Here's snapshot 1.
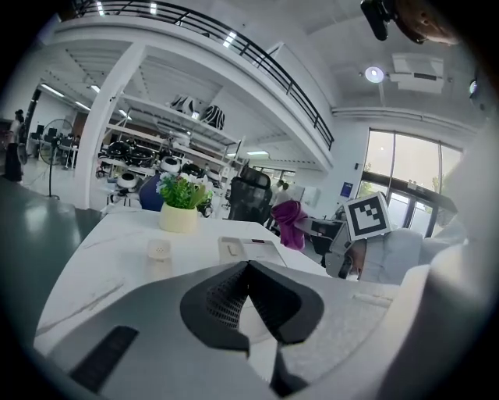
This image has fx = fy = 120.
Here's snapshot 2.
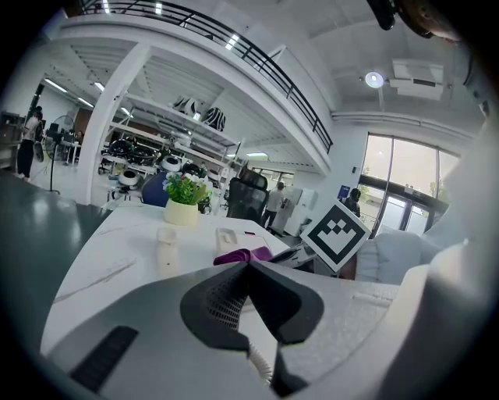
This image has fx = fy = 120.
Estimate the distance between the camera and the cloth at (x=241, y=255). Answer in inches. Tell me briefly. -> I'd say 7.5 in.
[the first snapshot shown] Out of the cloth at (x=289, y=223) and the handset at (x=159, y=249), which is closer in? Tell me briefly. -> The handset is nearer.
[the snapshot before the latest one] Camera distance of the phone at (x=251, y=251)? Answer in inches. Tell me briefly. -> Estimated at 10.4 in.
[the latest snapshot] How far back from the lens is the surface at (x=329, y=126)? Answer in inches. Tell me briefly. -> The depth is 133.0 in.
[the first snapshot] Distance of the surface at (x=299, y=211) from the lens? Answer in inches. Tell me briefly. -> Its depth is about 9.9 in.
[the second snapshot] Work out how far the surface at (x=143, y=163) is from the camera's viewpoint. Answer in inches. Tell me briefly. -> It's about 47.9 in away.
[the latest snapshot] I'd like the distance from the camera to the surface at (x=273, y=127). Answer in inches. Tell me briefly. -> It's roughly 105.7 in from the lens.
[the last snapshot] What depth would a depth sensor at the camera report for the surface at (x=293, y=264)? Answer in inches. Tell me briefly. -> Somewhere near 5.9 in.
